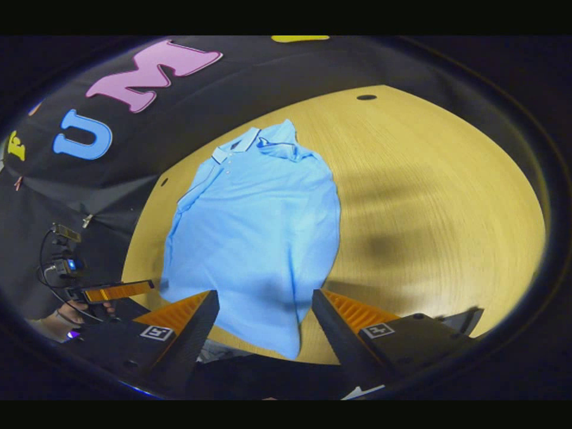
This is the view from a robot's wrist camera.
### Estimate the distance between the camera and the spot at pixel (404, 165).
21.4 cm

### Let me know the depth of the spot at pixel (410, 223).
17.9 cm

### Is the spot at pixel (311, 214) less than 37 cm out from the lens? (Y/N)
Y

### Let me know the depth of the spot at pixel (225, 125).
54.5 cm

